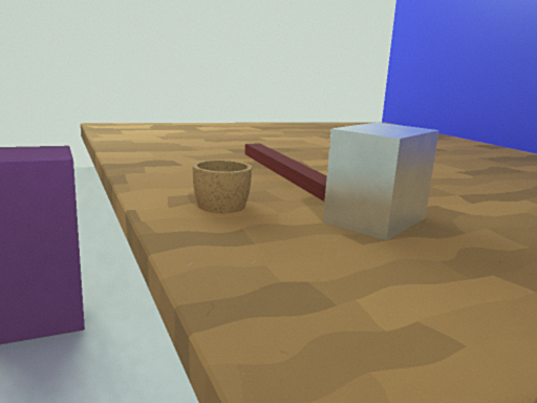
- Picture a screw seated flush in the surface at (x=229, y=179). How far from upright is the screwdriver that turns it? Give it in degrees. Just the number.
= 89
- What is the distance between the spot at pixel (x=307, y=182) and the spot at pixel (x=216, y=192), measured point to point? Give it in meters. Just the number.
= 0.14
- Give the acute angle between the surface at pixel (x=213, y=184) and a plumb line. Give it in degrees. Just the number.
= 3
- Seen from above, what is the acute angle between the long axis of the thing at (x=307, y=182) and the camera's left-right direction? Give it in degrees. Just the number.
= 68
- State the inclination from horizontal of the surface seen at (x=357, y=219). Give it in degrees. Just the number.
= 90
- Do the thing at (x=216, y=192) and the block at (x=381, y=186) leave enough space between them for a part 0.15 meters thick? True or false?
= false
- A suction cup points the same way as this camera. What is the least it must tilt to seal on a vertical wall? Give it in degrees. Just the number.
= 16
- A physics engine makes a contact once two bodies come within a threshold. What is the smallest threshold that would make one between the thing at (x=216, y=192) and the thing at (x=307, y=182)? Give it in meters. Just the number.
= 0.08
